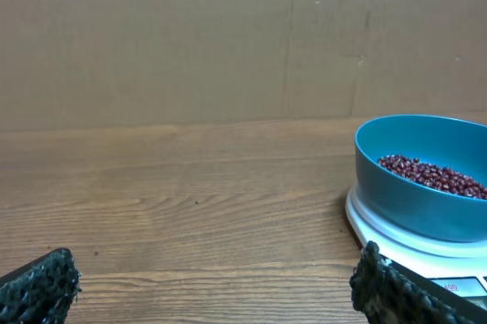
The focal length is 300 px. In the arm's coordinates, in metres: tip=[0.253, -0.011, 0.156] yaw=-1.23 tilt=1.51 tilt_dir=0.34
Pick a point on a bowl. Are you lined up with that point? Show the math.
Bowl: pixel (435, 174)
Going straight down, the gripper lands: below the picture
Gap right in the picture ≈ 0.237 m
Gap up in the picture ≈ 0.212 m
Picture right, in the arm's axes = (cos(yaw), sin(yaw)) = (cos(-1.23), sin(-1.23)) = (0.334, -0.942)
Picture up, in the arm's axes = (-sin(yaw), cos(yaw)) = (0.942, 0.334)
Move = gap right * picture right + gap up * picture up = 0.237 * (0.334, -0.942) + 0.212 * (0.942, 0.334) = (0.279, -0.152) m
New position = tip + move = (0.253, -0.011) + (0.279, -0.152) = (0.532, -0.163) m
Length of the move = sqrt(0.279^2 + (-0.152)^2) = 0.318 m
Lined up (within 0.02 m)? 0.318 >= 0.02, so no
